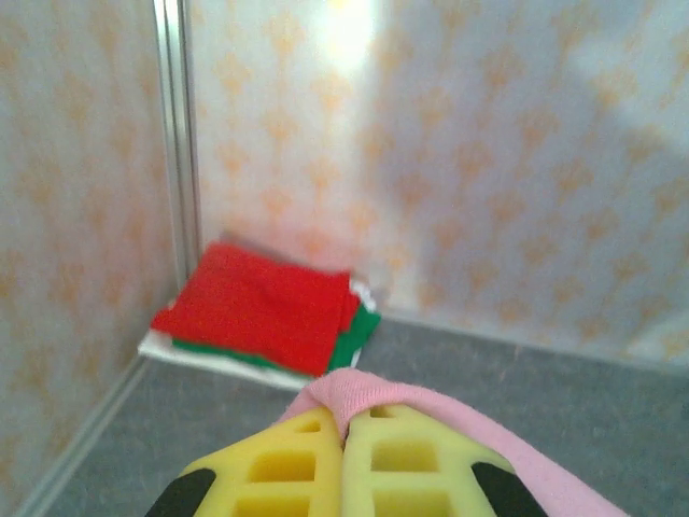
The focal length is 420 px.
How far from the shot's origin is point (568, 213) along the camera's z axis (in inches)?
24.76

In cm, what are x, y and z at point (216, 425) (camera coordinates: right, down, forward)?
(-15.1, 20.6, 52.1)

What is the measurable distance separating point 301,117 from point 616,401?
63.5 centimetres

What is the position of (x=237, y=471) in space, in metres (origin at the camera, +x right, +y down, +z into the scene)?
(-0.015, 0.032, 0.064)

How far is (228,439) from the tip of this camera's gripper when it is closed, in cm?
47.3

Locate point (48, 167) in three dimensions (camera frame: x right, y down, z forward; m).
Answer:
(-0.286, -0.091, 0.413)

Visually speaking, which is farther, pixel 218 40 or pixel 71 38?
pixel 218 40

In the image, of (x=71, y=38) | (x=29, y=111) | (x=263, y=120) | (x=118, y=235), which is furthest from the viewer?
(x=263, y=120)

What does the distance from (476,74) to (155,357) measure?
580 millimetres

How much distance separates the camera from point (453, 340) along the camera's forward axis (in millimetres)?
703

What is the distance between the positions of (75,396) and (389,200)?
1.656 ft

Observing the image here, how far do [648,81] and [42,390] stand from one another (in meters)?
0.807

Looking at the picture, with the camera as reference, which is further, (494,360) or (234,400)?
(494,360)

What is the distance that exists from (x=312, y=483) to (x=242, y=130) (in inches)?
24.98

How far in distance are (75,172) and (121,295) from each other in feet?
0.645

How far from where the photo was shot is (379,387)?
8.5cm

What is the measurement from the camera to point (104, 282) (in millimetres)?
542

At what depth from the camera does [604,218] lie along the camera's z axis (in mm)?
624

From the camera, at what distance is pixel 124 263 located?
578 mm

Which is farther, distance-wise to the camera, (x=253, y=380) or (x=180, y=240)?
(x=180, y=240)

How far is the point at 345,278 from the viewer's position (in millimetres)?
711

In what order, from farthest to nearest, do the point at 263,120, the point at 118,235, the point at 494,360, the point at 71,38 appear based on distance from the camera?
the point at 494,360, the point at 263,120, the point at 118,235, the point at 71,38

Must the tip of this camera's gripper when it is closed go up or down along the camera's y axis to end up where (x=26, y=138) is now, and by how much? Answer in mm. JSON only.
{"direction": "up", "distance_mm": 145}

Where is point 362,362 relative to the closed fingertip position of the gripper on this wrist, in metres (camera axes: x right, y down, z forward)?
(0.033, 0.120, 0.545)

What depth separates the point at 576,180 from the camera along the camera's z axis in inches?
23.66

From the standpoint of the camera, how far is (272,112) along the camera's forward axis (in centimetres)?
61.5

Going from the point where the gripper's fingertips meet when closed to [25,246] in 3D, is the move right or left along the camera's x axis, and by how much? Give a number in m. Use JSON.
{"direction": "left", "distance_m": 0.303}
